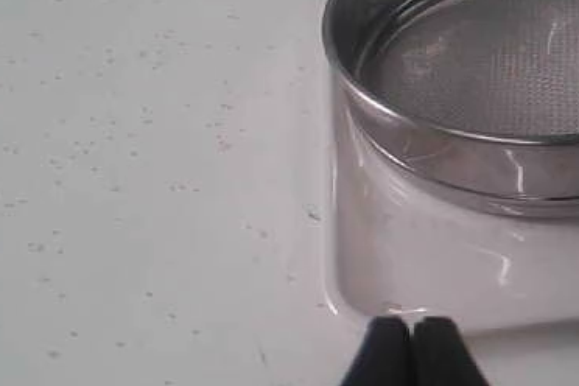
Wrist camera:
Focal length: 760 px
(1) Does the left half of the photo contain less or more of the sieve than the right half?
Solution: Less
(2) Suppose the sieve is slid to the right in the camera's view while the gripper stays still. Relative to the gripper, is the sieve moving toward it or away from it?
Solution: Away from it
